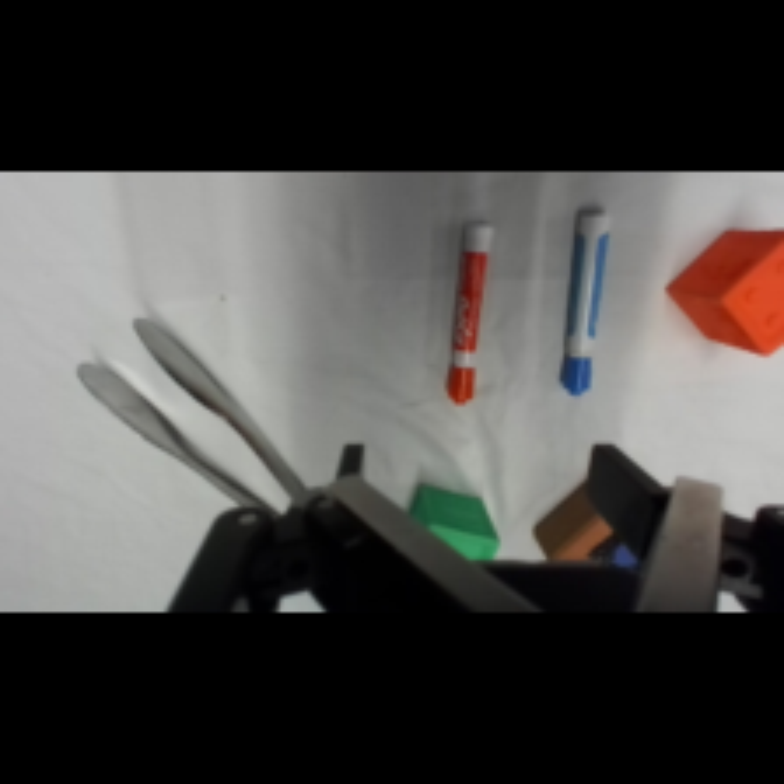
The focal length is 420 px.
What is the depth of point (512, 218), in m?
0.283
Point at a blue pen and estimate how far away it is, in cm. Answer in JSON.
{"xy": [582, 302], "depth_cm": 29.0}
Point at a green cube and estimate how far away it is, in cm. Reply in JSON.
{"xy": [456, 519], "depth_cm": 31.7}
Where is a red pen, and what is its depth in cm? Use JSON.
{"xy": [467, 313], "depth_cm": 28.8}
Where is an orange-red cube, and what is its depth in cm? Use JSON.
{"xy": [736, 292], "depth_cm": 25.8}
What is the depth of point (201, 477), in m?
0.337
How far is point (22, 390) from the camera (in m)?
0.307
